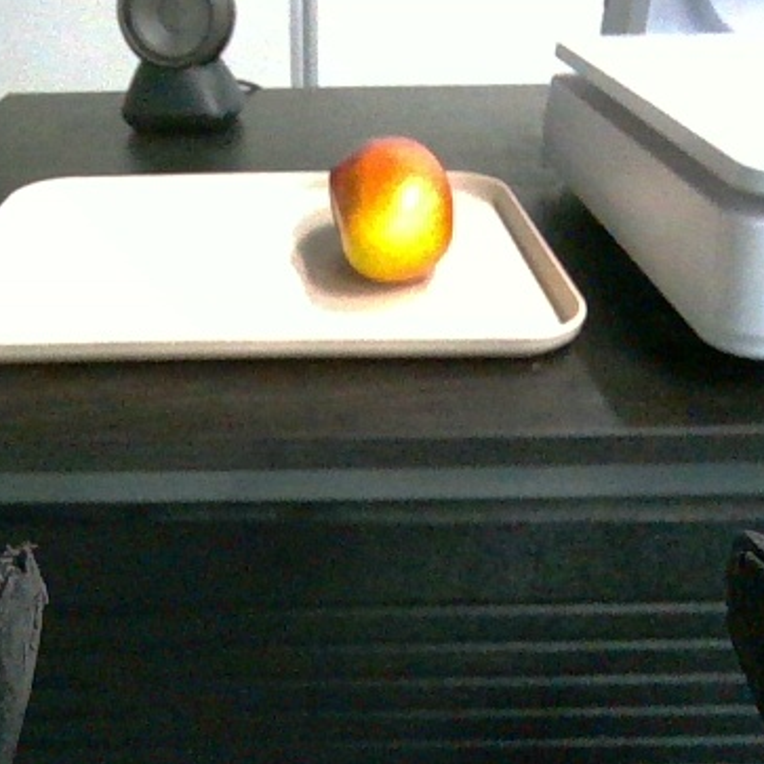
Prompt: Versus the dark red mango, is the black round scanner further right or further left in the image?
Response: left

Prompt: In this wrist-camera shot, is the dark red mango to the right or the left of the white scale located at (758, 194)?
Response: left

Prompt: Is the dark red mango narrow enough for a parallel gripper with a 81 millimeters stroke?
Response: yes

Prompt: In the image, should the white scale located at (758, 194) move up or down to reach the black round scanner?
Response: up

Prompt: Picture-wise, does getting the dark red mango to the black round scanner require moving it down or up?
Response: up

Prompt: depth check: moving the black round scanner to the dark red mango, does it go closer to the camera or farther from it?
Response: closer

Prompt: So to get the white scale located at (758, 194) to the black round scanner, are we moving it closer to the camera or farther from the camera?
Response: farther

